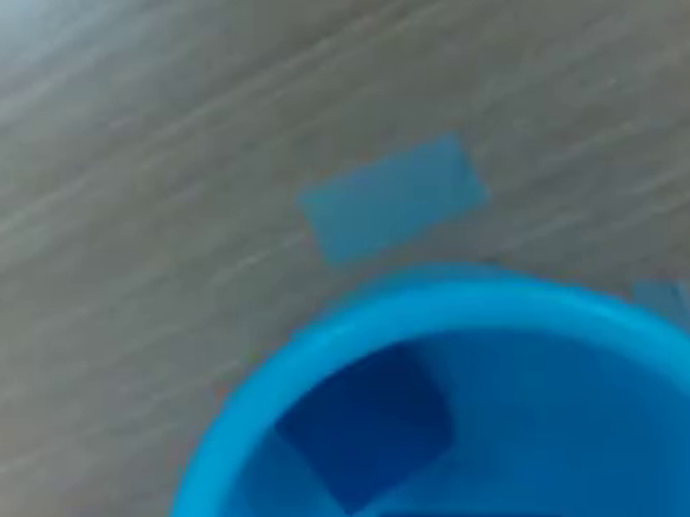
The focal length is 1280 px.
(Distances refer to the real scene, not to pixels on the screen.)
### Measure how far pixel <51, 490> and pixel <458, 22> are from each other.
About 5 in

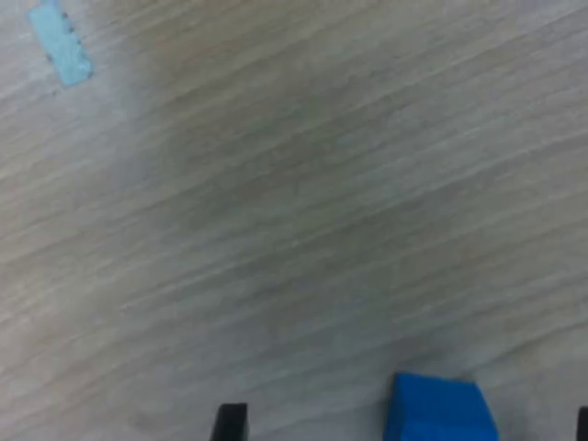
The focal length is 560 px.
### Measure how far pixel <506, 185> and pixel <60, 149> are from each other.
About 5 in

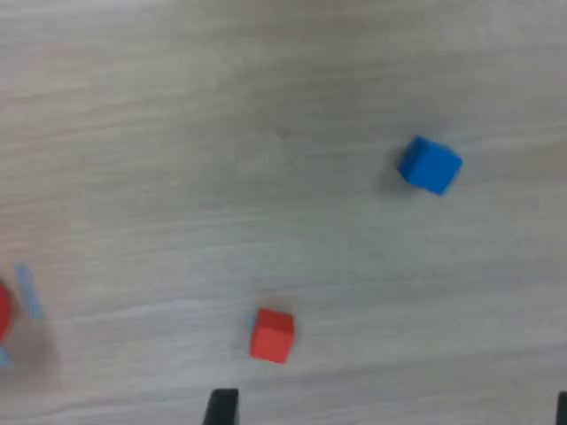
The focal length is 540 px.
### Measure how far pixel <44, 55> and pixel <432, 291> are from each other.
About 11 in

